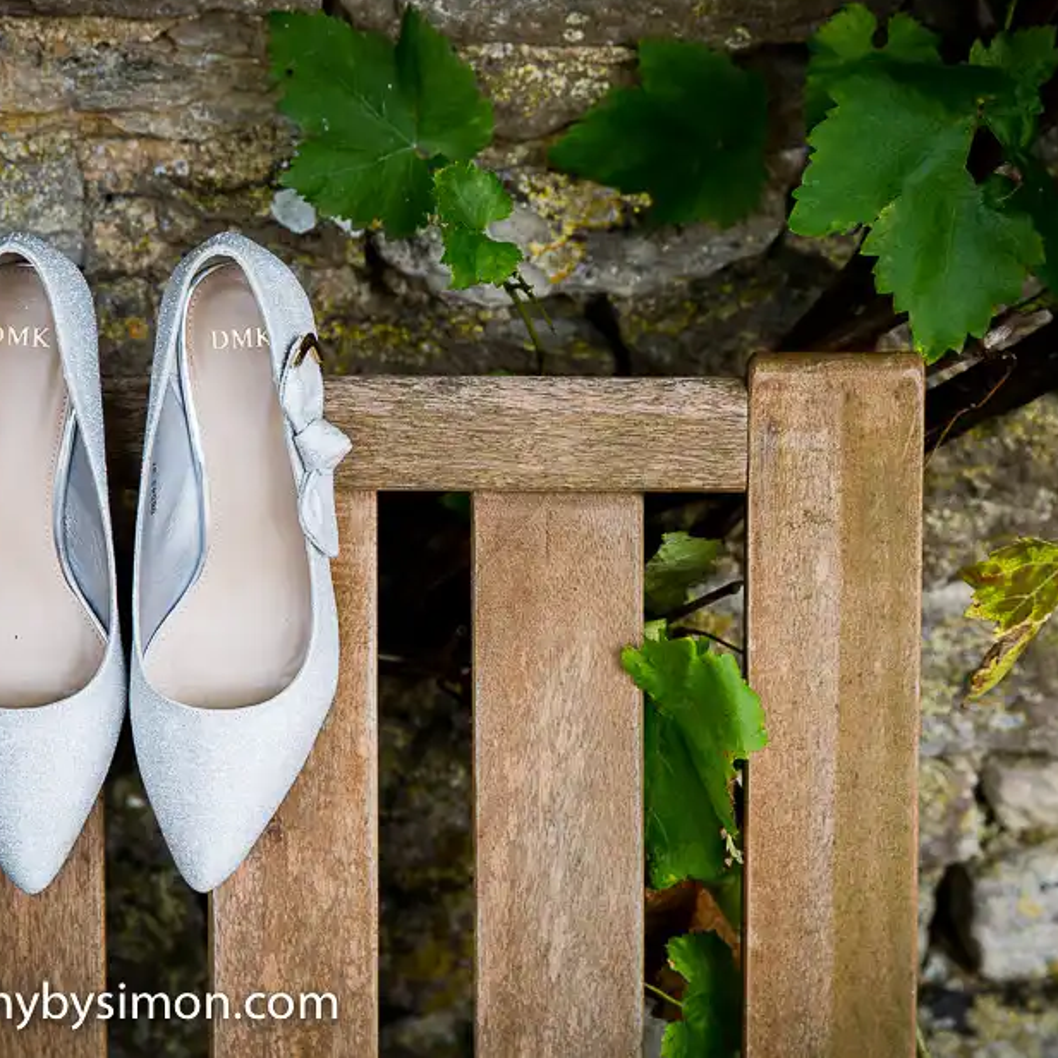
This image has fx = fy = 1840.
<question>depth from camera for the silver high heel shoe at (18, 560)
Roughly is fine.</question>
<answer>Approximately 71 cm.</answer>
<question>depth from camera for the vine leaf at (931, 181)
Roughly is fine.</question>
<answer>Approximately 62 cm.</answer>
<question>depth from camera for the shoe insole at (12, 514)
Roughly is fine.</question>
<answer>Approximately 71 cm.</answer>
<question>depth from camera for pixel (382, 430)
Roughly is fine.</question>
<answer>Approximately 67 cm.</answer>
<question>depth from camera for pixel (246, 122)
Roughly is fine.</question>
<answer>Approximately 75 cm.</answer>
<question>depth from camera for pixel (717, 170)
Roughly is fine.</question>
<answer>Approximately 73 cm.</answer>
